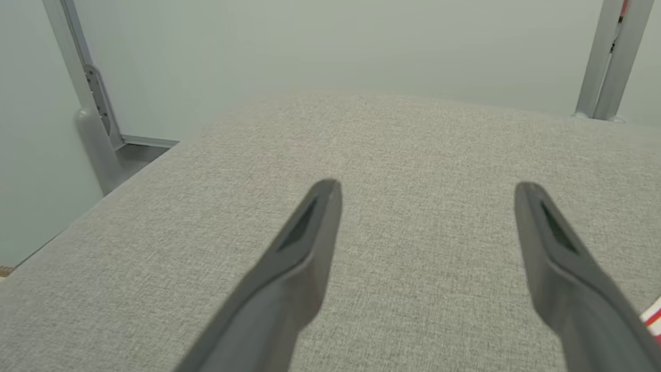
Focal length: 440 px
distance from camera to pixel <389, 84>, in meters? It's roughly 0.801 m from the lens.
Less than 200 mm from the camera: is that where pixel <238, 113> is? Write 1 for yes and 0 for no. 0
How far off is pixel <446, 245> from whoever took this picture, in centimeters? Close to 27.1 cm.
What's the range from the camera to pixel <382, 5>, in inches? 28.7 in from the camera.
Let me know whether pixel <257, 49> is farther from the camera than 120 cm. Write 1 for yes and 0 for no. 0
